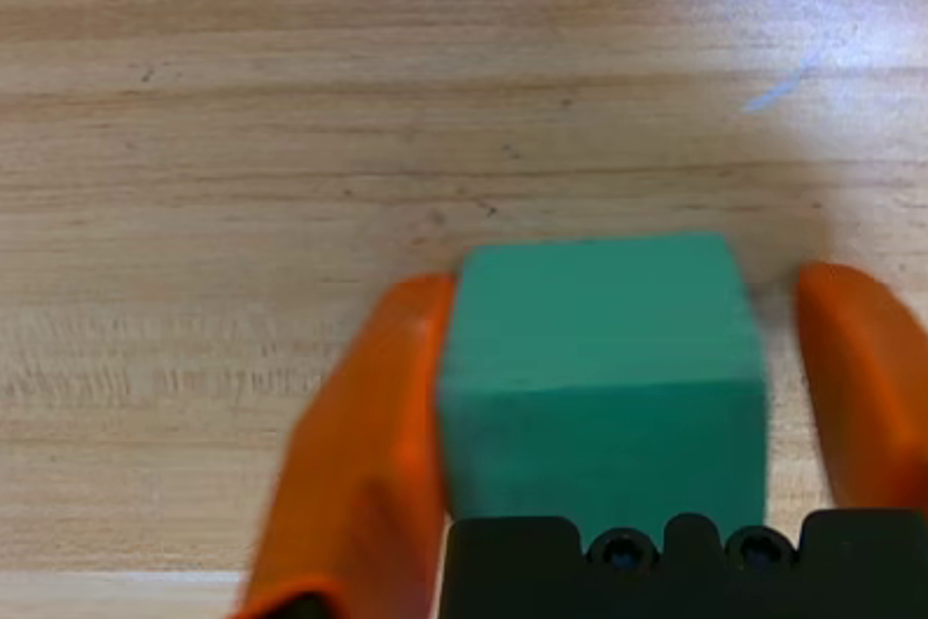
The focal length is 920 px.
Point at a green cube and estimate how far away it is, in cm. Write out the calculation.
Pixel: (599, 388)
Edge pixels: (439, 402), (766, 381)
Size in pixels = sqrt((766 - 439)^2 + (402 - 381)^2) = 328 px
Actual size: about 3.9 cm
Depth = focal length * actual size / size in pixels = 920 * 3.9 / 328 = 10.9 cm
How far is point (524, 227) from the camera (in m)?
0.145
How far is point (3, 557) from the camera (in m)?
0.179
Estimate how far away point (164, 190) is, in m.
0.143
